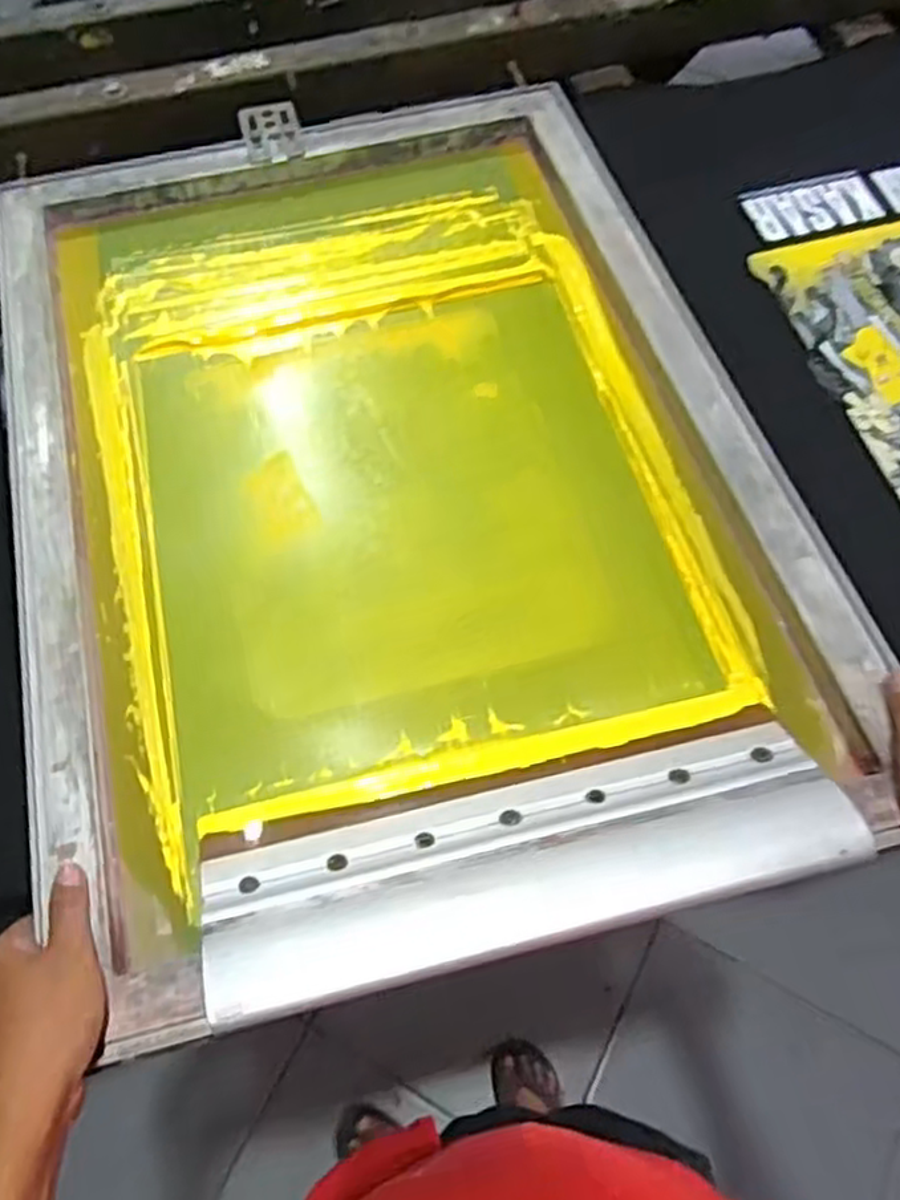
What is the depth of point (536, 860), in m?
0.473
